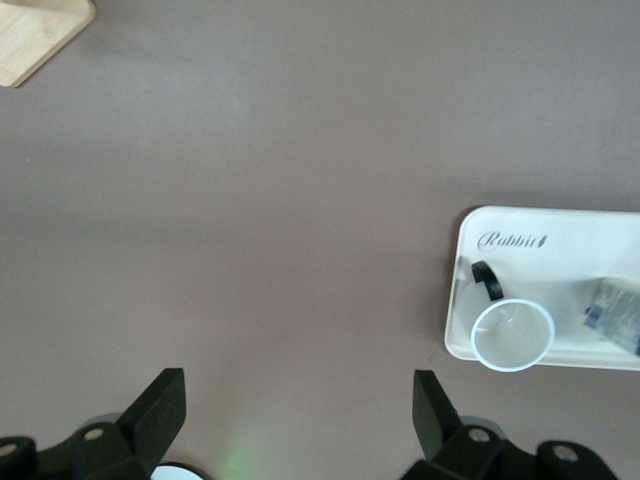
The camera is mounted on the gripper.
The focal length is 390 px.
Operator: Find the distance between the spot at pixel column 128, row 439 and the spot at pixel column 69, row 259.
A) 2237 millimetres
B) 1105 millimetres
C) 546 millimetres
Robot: C
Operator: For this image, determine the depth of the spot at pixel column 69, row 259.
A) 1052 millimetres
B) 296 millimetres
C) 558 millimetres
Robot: C
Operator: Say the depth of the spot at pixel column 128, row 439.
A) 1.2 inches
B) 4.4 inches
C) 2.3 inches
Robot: B
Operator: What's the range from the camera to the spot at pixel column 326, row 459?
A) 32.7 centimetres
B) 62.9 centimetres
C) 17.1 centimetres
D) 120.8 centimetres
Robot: B
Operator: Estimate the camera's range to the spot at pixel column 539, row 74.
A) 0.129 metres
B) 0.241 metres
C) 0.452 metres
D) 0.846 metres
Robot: C
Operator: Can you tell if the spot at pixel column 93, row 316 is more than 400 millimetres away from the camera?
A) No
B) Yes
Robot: B
